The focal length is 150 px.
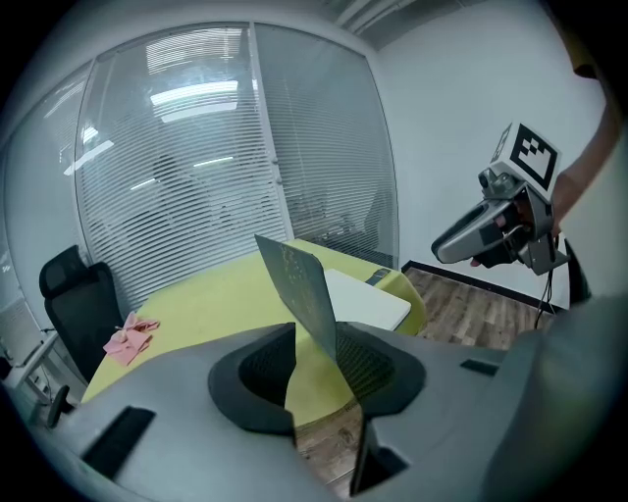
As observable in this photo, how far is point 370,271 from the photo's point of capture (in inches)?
13.46

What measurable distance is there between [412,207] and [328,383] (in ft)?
5.07

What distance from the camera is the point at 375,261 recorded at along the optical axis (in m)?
1.28

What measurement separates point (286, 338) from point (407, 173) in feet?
5.20

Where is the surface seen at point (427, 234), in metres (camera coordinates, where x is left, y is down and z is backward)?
(-1.102, -0.158, -1.243)

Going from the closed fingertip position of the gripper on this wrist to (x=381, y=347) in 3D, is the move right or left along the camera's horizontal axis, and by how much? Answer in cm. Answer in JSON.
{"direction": "right", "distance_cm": 2.2}

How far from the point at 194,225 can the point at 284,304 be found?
1.938ft

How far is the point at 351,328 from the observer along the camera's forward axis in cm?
8.3

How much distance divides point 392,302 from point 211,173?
2.644ft

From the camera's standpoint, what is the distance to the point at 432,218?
1152mm

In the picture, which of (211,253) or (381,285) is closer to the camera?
(381,285)

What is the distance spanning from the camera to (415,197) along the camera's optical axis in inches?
46.95

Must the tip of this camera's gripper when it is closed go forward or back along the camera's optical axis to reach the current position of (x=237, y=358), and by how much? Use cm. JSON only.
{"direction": "back", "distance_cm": 5.9}

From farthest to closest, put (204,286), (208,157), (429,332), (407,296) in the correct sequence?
(429,332) → (208,157) → (204,286) → (407,296)

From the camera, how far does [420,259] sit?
1388 millimetres

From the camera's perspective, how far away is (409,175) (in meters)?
1.15

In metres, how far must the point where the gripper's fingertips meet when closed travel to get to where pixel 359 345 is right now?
0.04

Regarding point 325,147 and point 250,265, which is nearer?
point 250,265

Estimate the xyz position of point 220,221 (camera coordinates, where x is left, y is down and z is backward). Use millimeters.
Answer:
(437, -138, -610)

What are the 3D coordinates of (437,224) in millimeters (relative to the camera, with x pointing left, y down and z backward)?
(-1138, -250, -1137)

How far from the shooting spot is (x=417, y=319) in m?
0.32

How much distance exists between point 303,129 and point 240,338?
0.99 m

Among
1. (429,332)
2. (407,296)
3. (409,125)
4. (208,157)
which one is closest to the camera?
(407,296)

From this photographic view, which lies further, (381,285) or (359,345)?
(381,285)

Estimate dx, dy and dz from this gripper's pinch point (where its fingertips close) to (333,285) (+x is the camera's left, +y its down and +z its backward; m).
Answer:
(-0.029, 0.018, -0.185)

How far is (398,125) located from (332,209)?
3.641 feet

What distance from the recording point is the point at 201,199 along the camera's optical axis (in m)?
0.55
